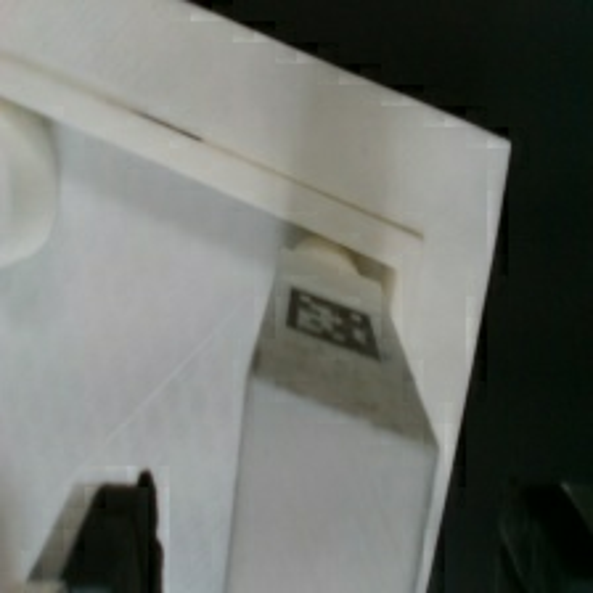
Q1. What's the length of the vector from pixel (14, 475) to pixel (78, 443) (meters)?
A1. 0.029 m

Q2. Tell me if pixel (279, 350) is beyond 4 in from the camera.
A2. No

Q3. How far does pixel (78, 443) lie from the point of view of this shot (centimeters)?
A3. 16.7 cm

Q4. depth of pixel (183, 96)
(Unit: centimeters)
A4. 12.3 cm

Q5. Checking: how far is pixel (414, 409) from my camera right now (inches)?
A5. 3.0 in

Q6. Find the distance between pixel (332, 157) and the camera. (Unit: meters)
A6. 0.123 m

